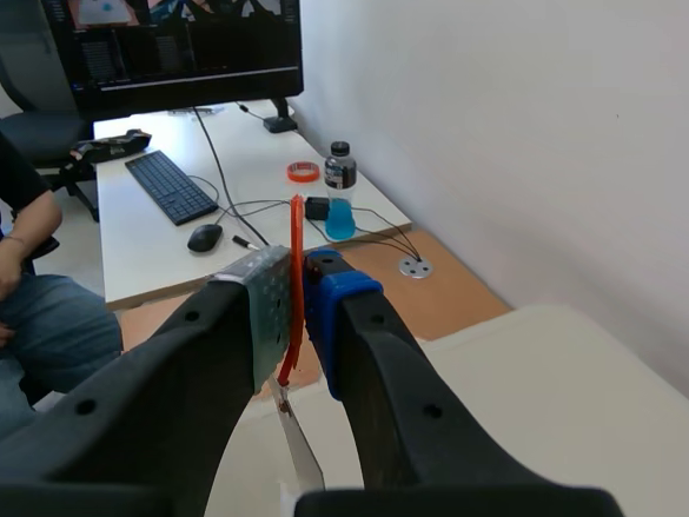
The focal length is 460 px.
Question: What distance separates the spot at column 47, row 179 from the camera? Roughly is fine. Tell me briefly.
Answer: The distance between the lens and the spot at column 47, row 179 is 93 inches.

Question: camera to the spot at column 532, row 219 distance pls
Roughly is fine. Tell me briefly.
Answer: The distance from the camera to the spot at column 532, row 219 is 32 inches.

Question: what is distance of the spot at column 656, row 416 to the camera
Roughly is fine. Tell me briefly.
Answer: The range from the camera to the spot at column 656, row 416 is 19 inches.

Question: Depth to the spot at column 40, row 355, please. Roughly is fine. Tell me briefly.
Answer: The range from the camera to the spot at column 40, row 355 is 42 inches.

